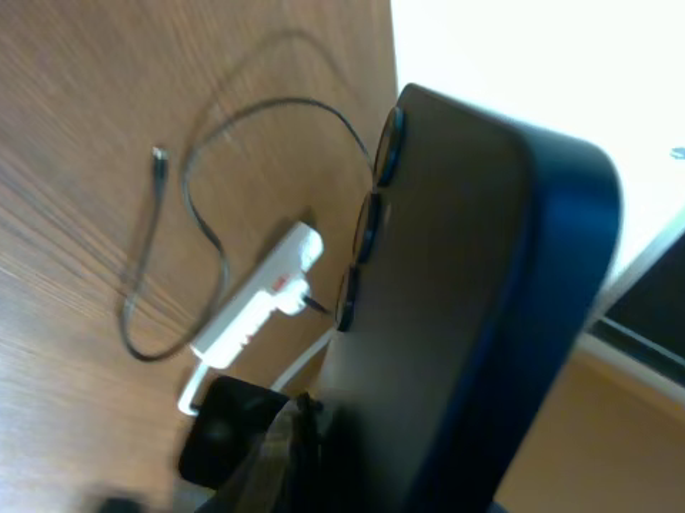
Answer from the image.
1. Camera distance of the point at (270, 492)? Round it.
6 centimeters
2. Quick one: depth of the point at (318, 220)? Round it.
63 centimeters
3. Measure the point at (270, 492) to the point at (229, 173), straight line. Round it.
41 centimeters
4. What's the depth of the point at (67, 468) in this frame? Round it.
47 centimeters
